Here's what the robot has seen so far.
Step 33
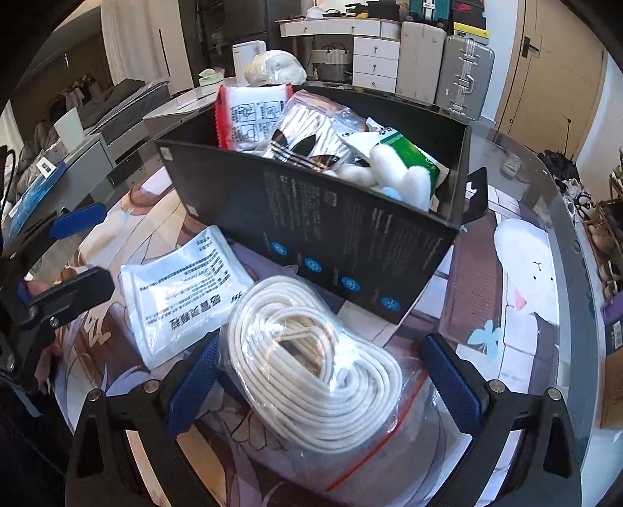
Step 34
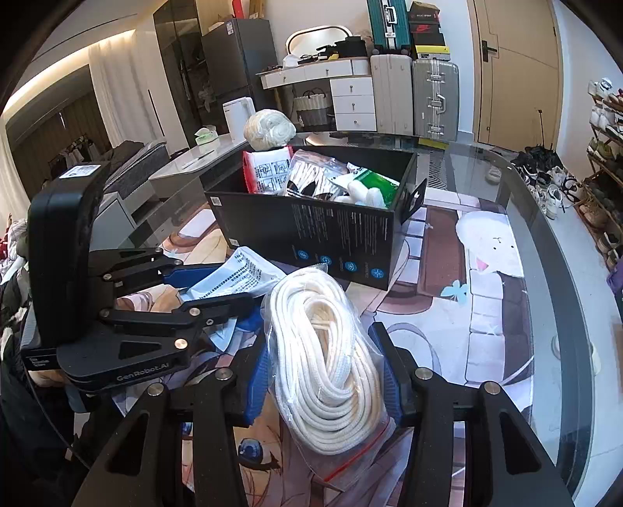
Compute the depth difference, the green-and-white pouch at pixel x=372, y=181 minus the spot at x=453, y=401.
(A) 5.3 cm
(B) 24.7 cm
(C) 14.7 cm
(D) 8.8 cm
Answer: C
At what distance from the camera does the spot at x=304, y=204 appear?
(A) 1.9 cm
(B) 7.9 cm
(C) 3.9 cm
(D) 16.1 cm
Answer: D
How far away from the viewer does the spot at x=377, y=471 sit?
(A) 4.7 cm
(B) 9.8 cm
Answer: B
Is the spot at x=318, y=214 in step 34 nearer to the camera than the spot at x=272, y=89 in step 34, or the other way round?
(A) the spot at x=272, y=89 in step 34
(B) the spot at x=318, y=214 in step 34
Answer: B
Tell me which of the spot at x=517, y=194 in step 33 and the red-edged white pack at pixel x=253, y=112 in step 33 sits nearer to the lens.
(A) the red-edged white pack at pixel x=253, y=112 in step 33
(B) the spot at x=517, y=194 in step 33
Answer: A
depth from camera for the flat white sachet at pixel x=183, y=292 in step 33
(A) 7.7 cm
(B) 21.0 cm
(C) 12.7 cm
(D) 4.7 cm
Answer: C
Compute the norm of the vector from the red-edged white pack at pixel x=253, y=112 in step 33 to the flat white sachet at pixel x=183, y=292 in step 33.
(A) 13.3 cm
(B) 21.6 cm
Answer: A
